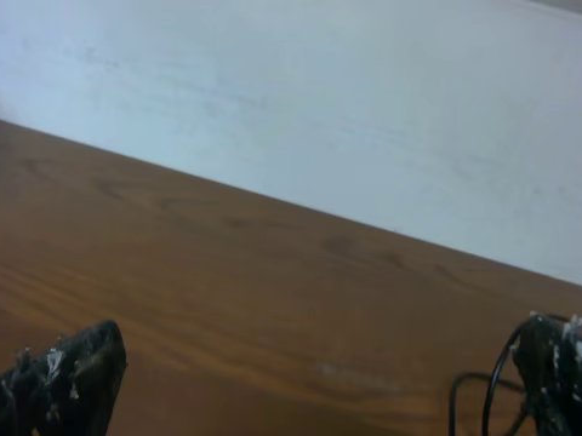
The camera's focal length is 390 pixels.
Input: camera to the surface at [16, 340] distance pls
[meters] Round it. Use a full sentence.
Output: The surface at [16, 340] lies at roughly 0.34 m from the camera.
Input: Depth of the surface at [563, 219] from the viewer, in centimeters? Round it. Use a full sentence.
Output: The camera is separated from the surface at [563, 219] by 58 cm.
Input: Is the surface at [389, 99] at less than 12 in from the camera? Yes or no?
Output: no
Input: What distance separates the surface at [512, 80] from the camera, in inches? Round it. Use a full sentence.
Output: The surface at [512, 80] lies at roughly 20 in from the camera.
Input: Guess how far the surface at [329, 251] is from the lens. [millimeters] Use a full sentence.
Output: The range from the camera to the surface at [329, 251] is 549 mm.
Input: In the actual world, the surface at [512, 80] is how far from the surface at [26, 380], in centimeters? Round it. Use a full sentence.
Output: As the crow flies, the surface at [512, 80] to the surface at [26, 380] is 60 cm.
